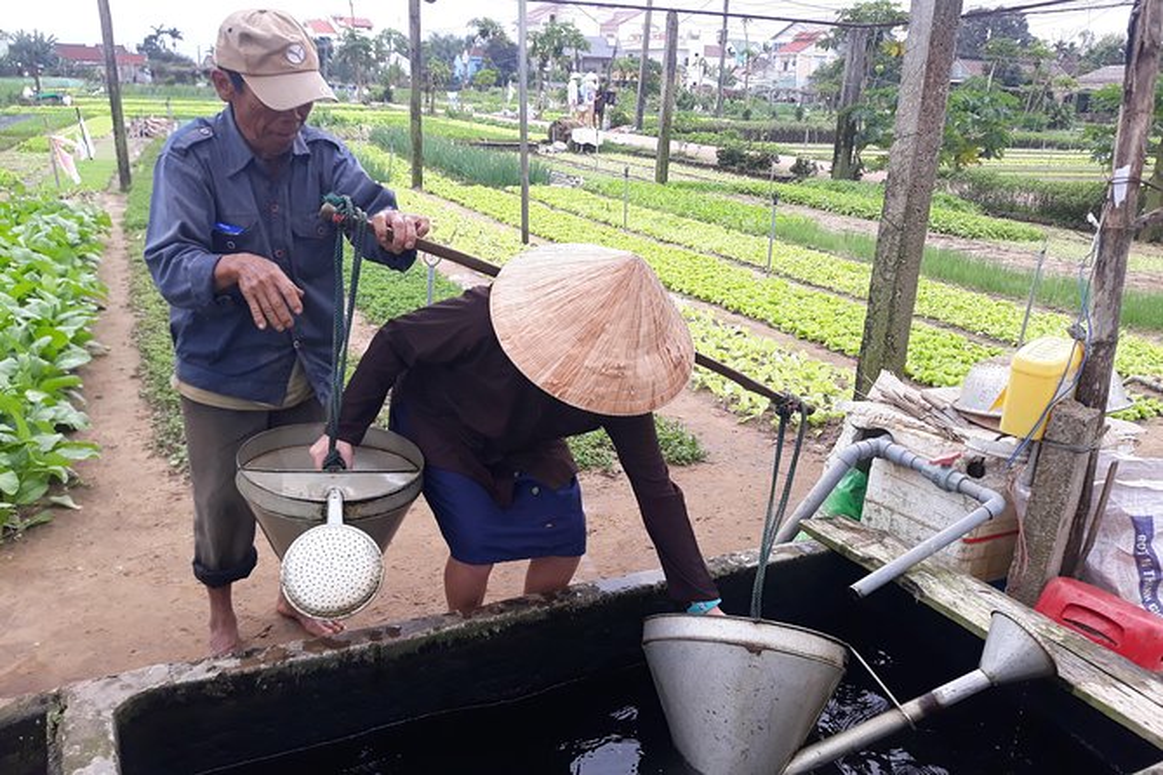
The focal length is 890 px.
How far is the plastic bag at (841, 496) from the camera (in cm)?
381.1
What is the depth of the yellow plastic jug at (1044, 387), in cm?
300.4
